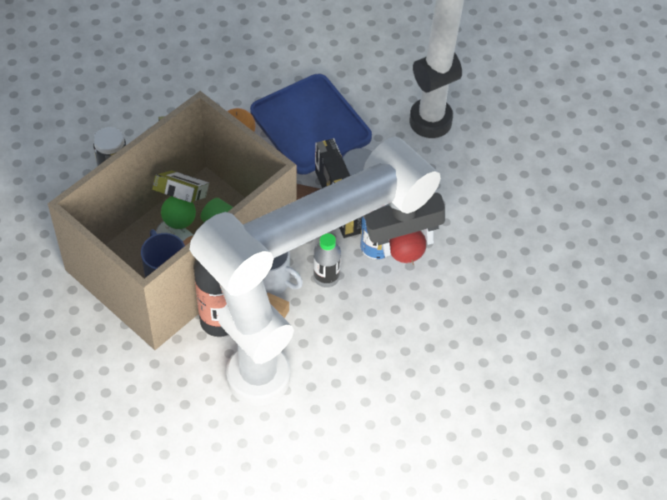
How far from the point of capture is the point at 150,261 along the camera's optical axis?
8.353 ft

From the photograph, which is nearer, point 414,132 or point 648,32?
point 414,132

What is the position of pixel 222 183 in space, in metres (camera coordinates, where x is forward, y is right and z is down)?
(2.699, -0.228, -0.136)

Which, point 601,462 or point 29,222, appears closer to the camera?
point 601,462

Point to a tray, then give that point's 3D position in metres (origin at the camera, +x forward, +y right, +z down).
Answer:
(309,120), at (2.799, -0.050, -0.275)

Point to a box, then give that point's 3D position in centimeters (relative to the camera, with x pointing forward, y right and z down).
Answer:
(180,186), at (251.3, -29.2, -12.2)

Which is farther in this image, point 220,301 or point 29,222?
point 29,222

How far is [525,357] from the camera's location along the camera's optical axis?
2.49 m

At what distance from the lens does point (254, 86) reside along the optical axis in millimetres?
2853

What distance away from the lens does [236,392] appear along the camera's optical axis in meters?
2.40

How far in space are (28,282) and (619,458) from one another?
3.817 ft

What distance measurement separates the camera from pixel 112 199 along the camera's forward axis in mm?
2526

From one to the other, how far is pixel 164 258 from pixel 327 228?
549mm

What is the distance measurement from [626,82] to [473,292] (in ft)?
2.16

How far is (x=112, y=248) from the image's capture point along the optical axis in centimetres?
260.3

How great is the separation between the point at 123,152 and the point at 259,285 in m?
0.49

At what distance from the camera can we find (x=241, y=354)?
233.4cm

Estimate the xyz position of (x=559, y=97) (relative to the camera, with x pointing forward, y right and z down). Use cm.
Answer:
(285.5, 48.8, -33.0)

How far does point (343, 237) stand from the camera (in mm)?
2628
